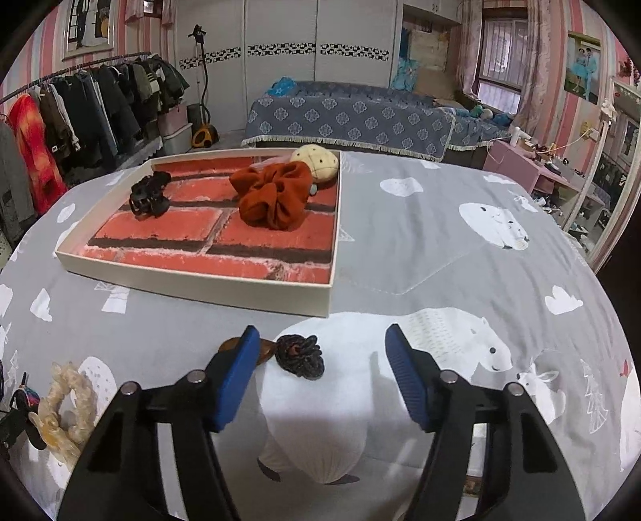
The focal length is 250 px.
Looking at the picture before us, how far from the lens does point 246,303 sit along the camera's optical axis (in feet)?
0.556

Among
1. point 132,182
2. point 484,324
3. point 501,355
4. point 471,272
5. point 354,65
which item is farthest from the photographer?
point 354,65

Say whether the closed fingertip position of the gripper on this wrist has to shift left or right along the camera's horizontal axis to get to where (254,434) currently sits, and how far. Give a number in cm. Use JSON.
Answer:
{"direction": "left", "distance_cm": 3.9}

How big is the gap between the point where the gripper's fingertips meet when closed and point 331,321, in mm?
41

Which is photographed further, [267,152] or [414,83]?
[414,83]

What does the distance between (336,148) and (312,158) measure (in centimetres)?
128.6

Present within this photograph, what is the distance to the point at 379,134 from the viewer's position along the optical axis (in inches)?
53.61

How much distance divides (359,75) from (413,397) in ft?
11.881

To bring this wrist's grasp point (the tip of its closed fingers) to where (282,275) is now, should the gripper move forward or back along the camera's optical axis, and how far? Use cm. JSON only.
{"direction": "forward", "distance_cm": 6.9}

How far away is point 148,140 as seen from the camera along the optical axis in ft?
5.844

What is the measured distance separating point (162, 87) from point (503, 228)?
8.683ft

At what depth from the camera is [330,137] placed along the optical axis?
1368 millimetres

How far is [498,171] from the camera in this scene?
1.331 m

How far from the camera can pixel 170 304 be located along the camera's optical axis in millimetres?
172

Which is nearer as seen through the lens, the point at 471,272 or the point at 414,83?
the point at 471,272

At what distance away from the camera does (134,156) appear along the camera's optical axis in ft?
5.058

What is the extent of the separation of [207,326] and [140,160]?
2.369 m

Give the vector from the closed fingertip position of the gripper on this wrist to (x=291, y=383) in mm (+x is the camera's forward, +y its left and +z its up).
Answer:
(8, 19, -37)

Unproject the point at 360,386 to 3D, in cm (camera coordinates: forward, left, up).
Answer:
(13.6, -2.4, -7.5)

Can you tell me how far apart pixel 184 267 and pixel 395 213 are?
0.741 feet

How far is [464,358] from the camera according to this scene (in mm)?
142

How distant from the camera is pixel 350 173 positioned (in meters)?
0.339

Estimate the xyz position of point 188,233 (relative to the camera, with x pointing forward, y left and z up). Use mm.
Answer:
(235, 141, 31)

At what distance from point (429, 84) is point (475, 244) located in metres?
3.672

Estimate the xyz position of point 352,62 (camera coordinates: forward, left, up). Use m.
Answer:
(2.451, -0.419, 2.646)

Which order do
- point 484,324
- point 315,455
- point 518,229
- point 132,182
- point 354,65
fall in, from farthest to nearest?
1. point 354,65
2. point 132,182
3. point 518,229
4. point 484,324
5. point 315,455

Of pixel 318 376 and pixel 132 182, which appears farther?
pixel 132 182
